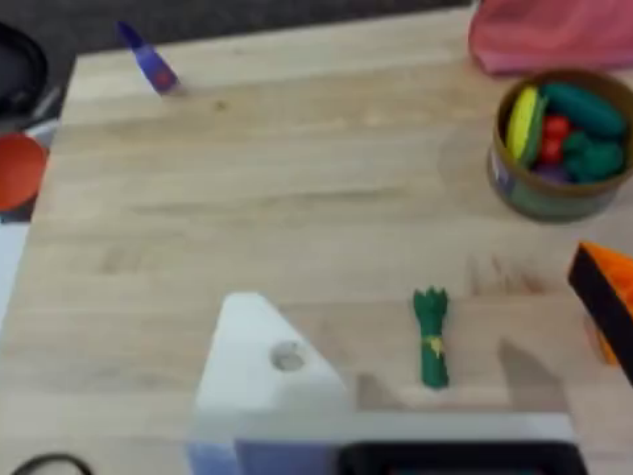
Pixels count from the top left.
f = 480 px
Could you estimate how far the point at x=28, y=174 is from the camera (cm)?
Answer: 91cm.
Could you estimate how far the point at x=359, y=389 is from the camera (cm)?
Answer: 47cm.
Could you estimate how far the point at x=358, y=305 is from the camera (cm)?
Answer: 51cm.
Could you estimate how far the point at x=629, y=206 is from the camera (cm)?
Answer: 48cm.
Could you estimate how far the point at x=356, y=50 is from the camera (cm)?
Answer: 65cm.
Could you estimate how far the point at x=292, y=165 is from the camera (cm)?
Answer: 60cm.
